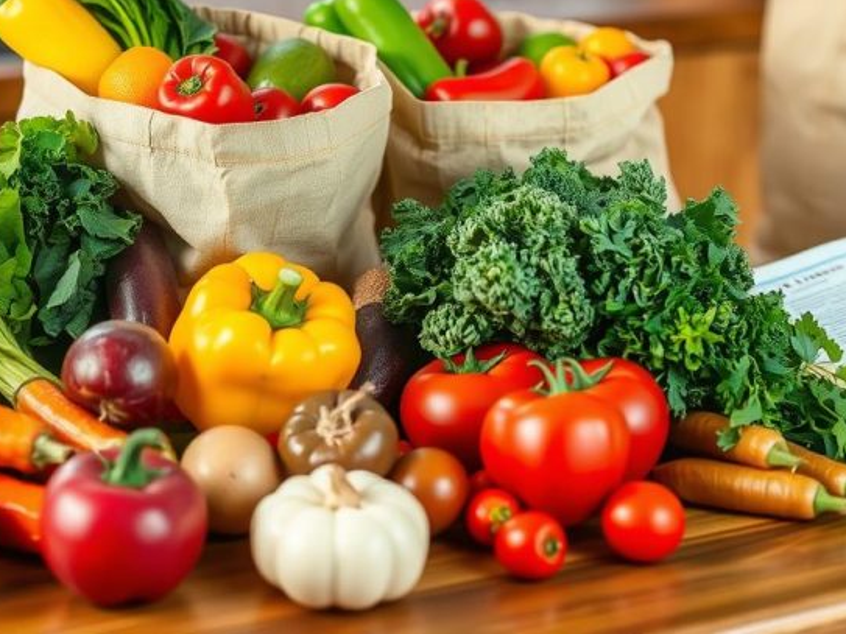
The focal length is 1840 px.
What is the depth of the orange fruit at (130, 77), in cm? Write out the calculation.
Edges: (100, 77), (165, 77)
Real size ≈ 5.1 cm
Size in the image = 165 - 100 = 65 px
Distance from the camera = focal length × real size / size in the image = 1840 × 5.1 / 65 = 144.4 cm
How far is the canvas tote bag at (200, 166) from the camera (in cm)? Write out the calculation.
Edges: (15, 117), (391, 117)
Real size ≈ 28.4 cm
Size in the image = 391 - 15 = 376 px
Distance from the camera = focal length × real size / size in the image = 1840 × 28.4 / 376 = 139.0 cm
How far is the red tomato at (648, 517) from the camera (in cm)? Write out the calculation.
Edges: (599, 521), (686, 521)
Real size ≈ 5.6 cm
Size in the image = 686 - 599 = 87 px
Distance from the camera = focal length × real size / size in the image = 1840 × 5.6 / 87 = 118.4 cm
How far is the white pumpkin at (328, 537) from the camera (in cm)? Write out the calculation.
Edges: (249, 537), (430, 537)
Real size ≈ 10.8 cm
Size in the image = 430 - 249 = 181 px
Distance from the camera = focal length × real size / size in the image = 1840 × 10.8 / 181 = 109.8 cm
